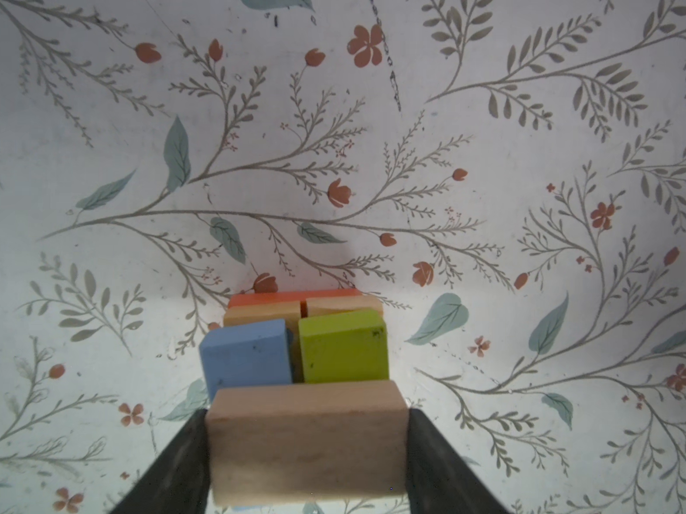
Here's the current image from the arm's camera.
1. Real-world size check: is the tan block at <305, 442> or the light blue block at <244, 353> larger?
the tan block
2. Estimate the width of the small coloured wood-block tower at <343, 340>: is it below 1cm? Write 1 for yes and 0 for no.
0
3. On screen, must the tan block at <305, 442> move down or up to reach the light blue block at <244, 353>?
up
